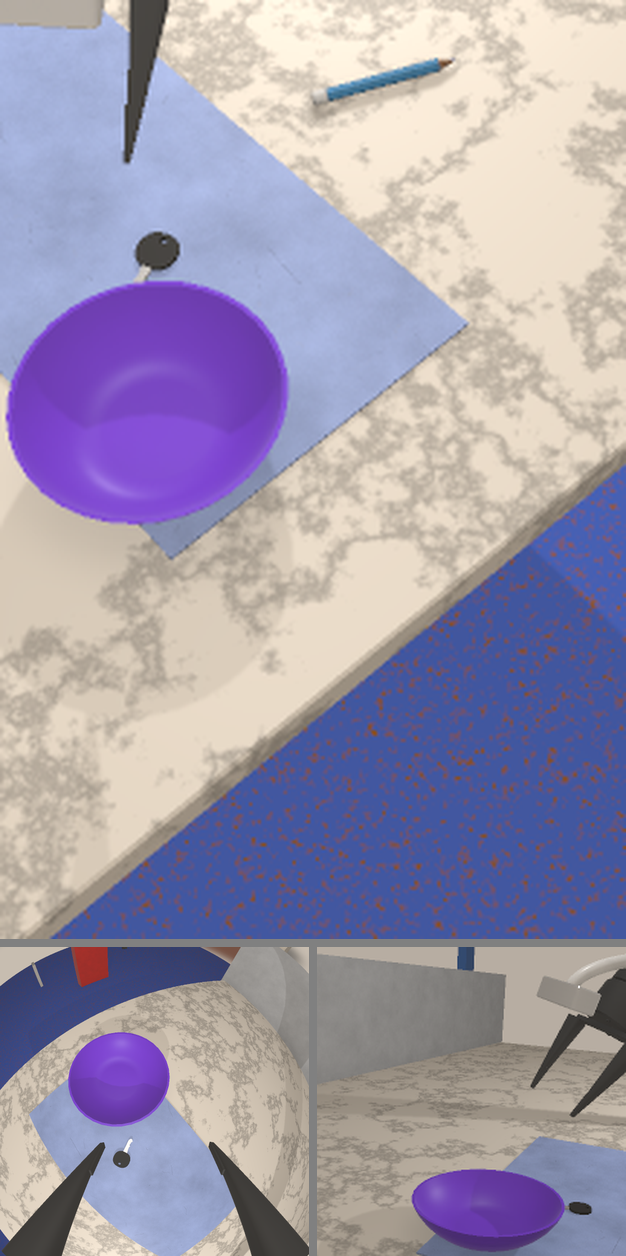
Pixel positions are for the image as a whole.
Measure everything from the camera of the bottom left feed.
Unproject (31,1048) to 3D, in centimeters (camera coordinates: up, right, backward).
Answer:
(47.2, -109.9, -87.8)

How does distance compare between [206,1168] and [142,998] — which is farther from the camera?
[142,998]

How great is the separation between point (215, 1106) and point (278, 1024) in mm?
523

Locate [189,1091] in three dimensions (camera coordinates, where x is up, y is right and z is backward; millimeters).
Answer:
(17, 64, -251)

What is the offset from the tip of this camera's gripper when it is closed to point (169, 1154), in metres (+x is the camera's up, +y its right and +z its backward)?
(-0.052, 0.023, -0.118)

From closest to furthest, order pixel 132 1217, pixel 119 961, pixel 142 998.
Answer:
pixel 132 1217 → pixel 142 998 → pixel 119 961

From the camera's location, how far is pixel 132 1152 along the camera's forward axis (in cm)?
20.9

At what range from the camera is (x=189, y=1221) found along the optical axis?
0.191m

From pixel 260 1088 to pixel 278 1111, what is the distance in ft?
0.310

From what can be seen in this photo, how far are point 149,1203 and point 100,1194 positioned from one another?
0.081 meters

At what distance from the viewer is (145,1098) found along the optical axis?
0.722 ft

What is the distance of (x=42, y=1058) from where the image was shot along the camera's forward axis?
0.220m

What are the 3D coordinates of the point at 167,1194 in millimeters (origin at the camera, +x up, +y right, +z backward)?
(-154, 20, -200)

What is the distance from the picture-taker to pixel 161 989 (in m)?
1.267

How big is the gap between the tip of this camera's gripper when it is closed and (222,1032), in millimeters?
342

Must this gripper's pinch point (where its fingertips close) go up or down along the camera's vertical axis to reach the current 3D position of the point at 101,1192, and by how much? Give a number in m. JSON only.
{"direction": "down", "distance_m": 0.114}

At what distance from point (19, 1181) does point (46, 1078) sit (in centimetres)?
21.5

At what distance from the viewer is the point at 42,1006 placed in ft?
3.270

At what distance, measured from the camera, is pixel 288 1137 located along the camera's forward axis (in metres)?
0.275

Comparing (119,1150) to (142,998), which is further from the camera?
(142,998)

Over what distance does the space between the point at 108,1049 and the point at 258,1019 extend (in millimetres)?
551

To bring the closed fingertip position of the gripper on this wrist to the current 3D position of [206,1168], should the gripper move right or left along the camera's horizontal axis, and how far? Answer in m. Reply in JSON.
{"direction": "right", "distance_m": 0.090}

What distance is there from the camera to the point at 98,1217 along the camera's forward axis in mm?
172

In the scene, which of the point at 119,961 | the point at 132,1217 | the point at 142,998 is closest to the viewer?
the point at 132,1217

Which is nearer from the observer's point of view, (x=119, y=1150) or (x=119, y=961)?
(x=119, y=1150)

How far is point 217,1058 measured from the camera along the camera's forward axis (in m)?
0.281

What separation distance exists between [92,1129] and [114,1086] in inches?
3.11
